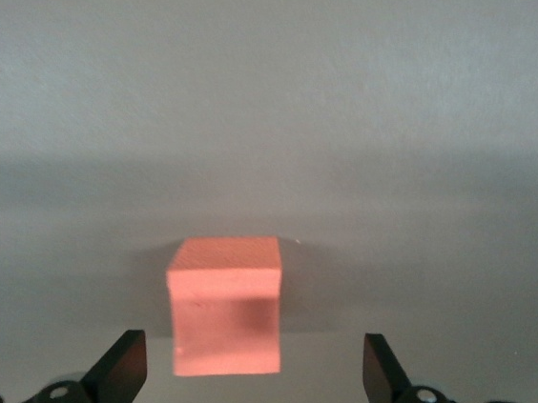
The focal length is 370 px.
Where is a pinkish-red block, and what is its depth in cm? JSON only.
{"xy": [223, 279], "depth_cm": 18.4}
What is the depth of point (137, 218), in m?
0.239
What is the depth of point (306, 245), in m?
0.248
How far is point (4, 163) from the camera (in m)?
0.227
